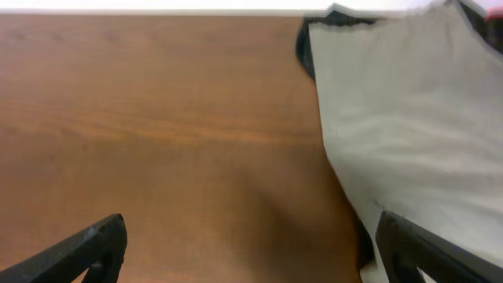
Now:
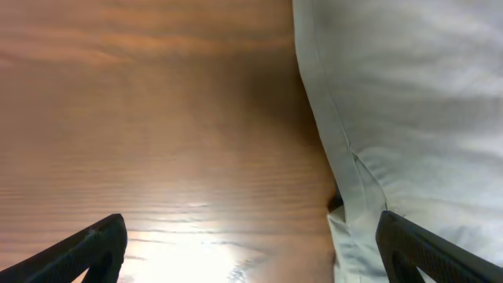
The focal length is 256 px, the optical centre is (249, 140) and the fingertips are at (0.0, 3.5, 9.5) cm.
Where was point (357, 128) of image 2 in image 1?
[371, 187]
